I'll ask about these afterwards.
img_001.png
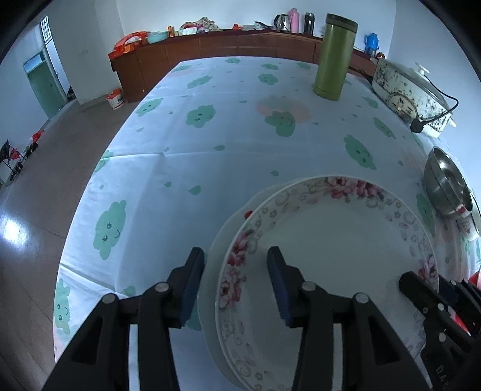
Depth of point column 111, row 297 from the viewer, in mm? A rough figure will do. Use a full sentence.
From the viewpoint of this photo, point column 111, row 297 is 63 mm away.
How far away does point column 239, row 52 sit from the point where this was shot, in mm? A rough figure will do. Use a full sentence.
The distance between the lens and point column 239, row 52 is 1441 mm.
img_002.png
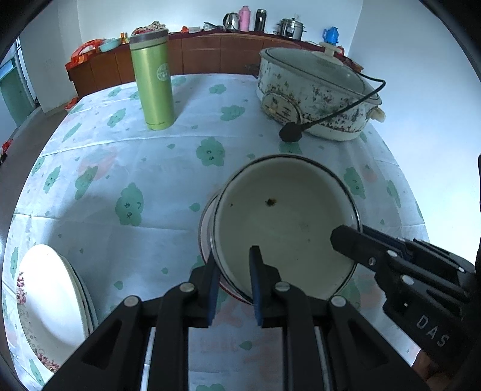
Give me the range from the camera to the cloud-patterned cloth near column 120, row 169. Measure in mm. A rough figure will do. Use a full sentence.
In this image, the depth of the cloud-patterned cloth near column 120, row 169 is roughly 251 mm.
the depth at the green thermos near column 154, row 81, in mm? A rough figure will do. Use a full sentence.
The image puts the green thermos near column 154, row 81 at a depth of 220 mm.
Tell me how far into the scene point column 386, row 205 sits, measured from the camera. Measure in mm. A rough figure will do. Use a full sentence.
By my estimate, point column 386, row 205 is 262 mm from the camera.
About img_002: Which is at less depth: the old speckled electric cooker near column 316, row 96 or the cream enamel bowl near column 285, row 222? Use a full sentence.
Comparing the old speckled electric cooker near column 316, row 96 with the cream enamel bowl near column 285, row 222, the nearer to the camera is the cream enamel bowl.
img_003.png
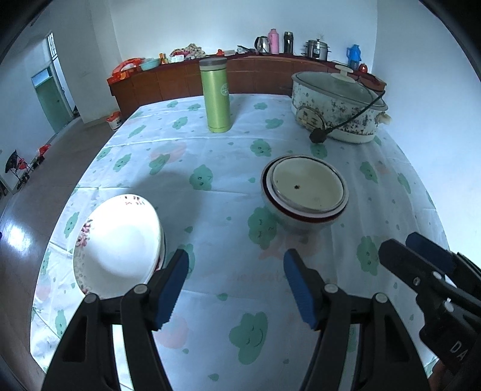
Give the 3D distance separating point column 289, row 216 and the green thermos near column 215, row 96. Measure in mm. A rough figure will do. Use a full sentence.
As the crow flies, point column 289, row 216 to the green thermos near column 215, row 96 is 313 mm.
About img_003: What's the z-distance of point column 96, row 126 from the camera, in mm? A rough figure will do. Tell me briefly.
The depth of point column 96, row 126 is 2595 mm.
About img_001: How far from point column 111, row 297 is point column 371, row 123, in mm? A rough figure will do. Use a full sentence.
The 3D distance between point column 371, row 123 and point column 111, row 297 comes to 417 mm.
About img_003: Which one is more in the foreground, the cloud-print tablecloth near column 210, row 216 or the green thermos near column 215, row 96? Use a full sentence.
Between the cloud-print tablecloth near column 210, row 216 and the green thermos near column 215, row 96, the lens is nearest to the cloud-print tablecloth.
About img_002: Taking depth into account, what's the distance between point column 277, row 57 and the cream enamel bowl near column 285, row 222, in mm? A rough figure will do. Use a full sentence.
The distance of point column 277, row 57 from the cream enamel bowl near column 285, row 222 is about 314 mm.
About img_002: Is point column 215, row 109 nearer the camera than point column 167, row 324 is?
nope
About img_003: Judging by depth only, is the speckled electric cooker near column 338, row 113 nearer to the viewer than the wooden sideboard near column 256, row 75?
yep
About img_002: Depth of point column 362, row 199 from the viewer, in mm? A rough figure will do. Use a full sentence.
The distance from the camera to point column 362, row 199 is 261 mm.
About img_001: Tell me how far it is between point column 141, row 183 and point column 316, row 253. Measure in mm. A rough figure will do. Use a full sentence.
The distance of point column 141, row 183 from point column 316, row 253 is about 194 mm.
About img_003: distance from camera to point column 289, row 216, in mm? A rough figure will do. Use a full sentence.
In camera coordinates, point column 289, row 216 has a depth of 210 mm.
